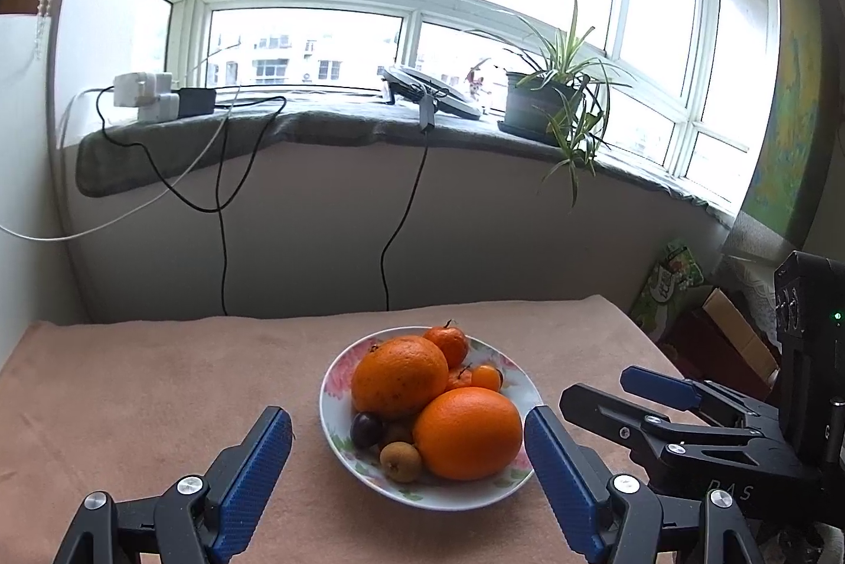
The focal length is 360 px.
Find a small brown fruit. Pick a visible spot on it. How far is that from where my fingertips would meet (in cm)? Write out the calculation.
Where the fingertips would meet: pixel (407, 408), depth ≈ 13.1 cm
Small brown fruit: pixel (399, 460), depth ≈ 21.3 cm
Forward = object depth − fingertip depth = 21.3 − 13.1 = 8.2 cm
Right of the fingertips ≈ -0.5 cm
Down from the fingertips ≈ 5.7 cm
Distance = √(forward² + right² + down²) = √(8.2² + (-0.5)² + 5.7²) = 10.0 cm
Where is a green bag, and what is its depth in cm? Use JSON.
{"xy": [666, 288], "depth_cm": 72.0}
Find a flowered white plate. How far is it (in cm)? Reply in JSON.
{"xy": [337, 388], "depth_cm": 27.3}
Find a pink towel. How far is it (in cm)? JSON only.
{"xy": [120, 394], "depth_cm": 24.3}
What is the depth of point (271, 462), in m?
0.10
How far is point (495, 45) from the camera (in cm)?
102.9
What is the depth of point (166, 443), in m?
0.22
